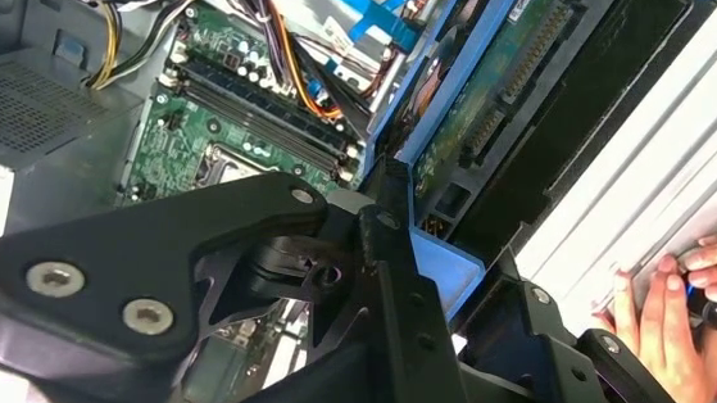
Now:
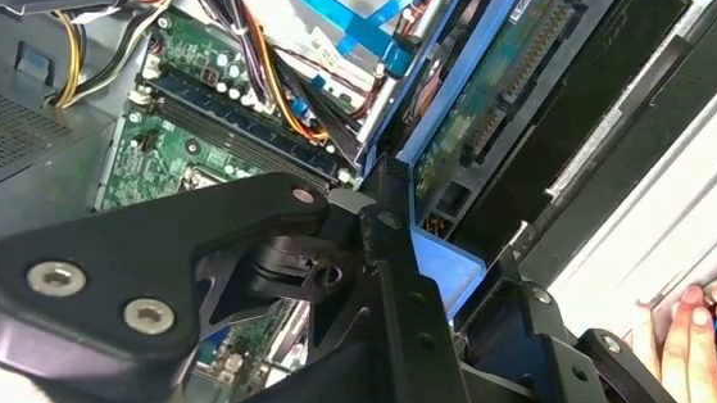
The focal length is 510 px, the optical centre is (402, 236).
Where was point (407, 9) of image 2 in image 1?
[410, 0]
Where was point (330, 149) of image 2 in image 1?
[339, 127]
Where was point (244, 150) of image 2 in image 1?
[261, 129]
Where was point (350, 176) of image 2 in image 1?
[358, 152]
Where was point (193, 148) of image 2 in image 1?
[214, 127]
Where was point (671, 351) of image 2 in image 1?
[648, 316]
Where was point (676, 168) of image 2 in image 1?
[652, 147]
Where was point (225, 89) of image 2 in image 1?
[245, 72]
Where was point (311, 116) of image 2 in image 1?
[323, 96]
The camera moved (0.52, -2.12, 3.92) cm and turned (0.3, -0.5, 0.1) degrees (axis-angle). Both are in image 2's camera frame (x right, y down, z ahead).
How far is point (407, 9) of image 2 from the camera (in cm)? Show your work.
Same point in image 1: (410, 0)
Lens distortion: small
Without the rotation = (410, 0) rotated by (-0.3, 0.5, -0.1) degrees = (414, 3)
Parallax in x = 414 - 407 = 7 px, too small to triangulate
Depth: about 27.5 cm
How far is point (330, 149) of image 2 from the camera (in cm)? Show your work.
Same point in image 1: (339, 127)
Lens distortion: small
Without the rotation = (339, 127) rotated by (-0.3, 0.5, -0.1) degrees = (343, 130)
Parallax in y = 130 - 149 = -19 px
Pixels from centre = 130 - 236 = -106 px
Depth = (focal length * move down - pixels from centre * move ahead) / parallax = (510 * (-2.12) - (-106) * 3.92) / (-19) = (-1081.2 - (-415.52)) / (-19) = -665.68 / (-19) = 35.0 cm
